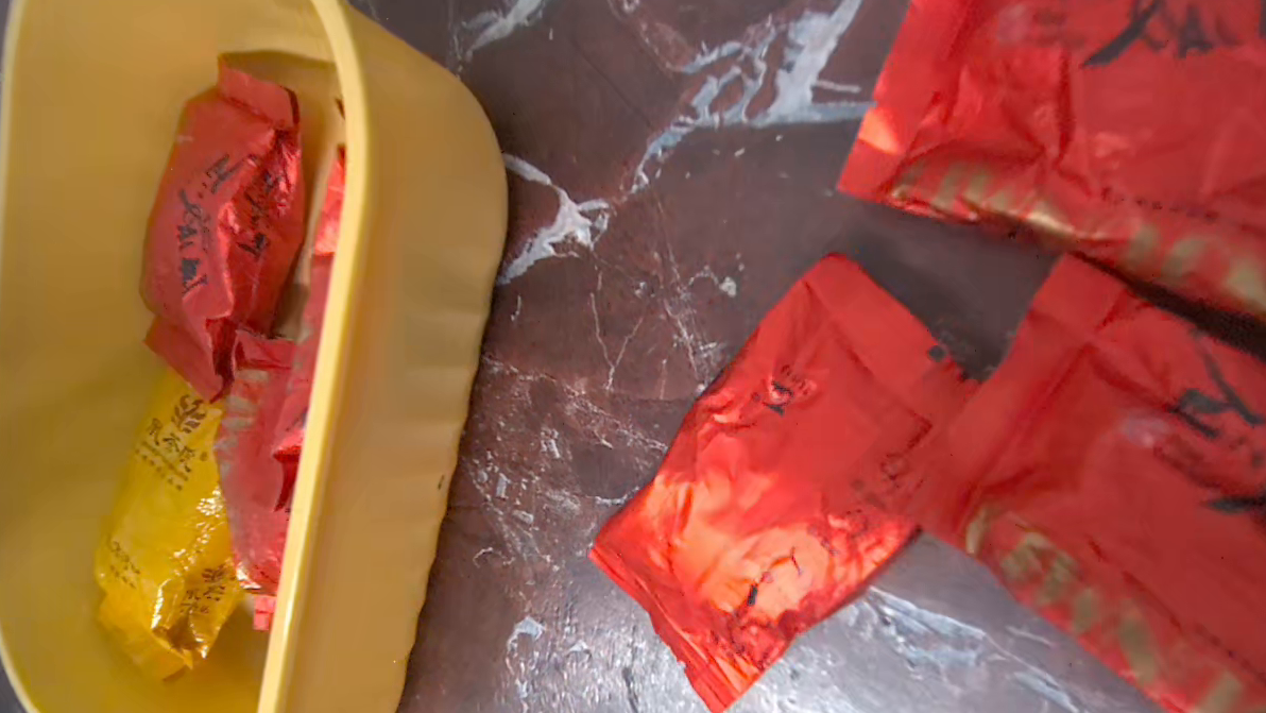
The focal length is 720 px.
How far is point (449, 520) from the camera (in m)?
0.239
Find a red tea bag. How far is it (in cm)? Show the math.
Location: (226, 209)
Opposite edges: (180, 373), (271, 83)
Size in pixels = √((271 - 180)² + (373 - 83)²) = 304 px
True size ≈ 9.7 cm
Depth = focal length · true size / size in pixels = 720 · 9.7 / 304 = 23.0 cm
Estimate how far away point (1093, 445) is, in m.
0.128
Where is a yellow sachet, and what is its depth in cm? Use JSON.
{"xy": [163, 555], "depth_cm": 24.6}
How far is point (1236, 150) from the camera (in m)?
0.110
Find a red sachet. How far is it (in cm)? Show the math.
Location: (765, 523)
Opposite edges: (655, 626), (926, 330)
Size in pixels = √((926 - 655)² + (626 - 330)²) = 401 px
True size ≈ 9.7 cm
Depth = focal length · true size / size in pixels = 720 · 9.7 / 401 = 17.4 cm
